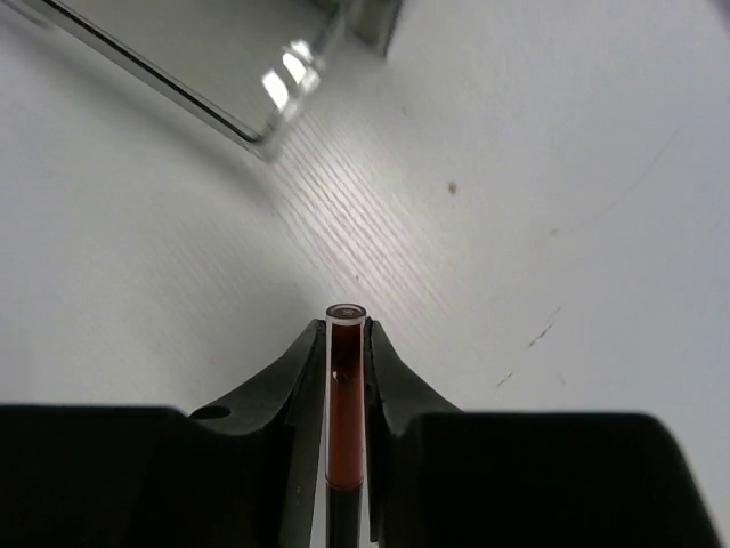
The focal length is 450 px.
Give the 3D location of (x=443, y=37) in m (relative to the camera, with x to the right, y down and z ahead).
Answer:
(0.048, -0.151, 0.274)

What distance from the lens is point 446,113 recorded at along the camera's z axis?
0.907 ft

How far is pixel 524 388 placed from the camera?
29.0cm

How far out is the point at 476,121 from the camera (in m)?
0.279

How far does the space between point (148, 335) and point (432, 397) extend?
225 mm

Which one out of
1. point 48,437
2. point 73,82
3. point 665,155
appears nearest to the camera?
point 48,437

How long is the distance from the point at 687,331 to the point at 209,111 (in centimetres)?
34.1

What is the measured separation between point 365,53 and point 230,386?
217 mm

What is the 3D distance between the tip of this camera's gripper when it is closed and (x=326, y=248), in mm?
129

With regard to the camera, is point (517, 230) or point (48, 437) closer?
point (48, 437)

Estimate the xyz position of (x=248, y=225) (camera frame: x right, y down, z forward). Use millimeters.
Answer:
(-70, -33, 266)

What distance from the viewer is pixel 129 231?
25.9 centimetres

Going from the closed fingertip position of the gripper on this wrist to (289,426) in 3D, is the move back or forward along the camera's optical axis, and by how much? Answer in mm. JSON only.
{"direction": "back", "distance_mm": 80}

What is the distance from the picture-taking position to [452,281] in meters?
0.281

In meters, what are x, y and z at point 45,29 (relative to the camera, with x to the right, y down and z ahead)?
(-0.181, -0.142, 0.249)

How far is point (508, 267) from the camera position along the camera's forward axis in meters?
0.285

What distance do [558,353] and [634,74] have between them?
0.620 feet

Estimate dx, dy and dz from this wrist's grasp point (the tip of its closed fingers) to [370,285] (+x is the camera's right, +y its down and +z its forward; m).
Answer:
(0.009, -0.013, 0.126)

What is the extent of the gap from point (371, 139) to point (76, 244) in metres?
0.183

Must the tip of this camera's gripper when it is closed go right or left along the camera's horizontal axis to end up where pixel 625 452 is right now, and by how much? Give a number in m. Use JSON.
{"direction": "right", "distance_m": 0.025}

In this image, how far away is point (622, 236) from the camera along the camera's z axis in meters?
0.293

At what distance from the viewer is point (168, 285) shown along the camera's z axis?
26.2 cm

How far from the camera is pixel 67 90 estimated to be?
25.2 centimetres

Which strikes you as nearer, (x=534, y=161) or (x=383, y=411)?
(x=383, y=411)

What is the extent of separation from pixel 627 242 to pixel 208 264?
0.269m

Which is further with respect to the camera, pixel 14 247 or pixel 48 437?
pixel 14 247

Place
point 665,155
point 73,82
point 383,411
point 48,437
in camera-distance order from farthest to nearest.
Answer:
point 665,155 → point 73,82 → point 383,411 → point 48,437
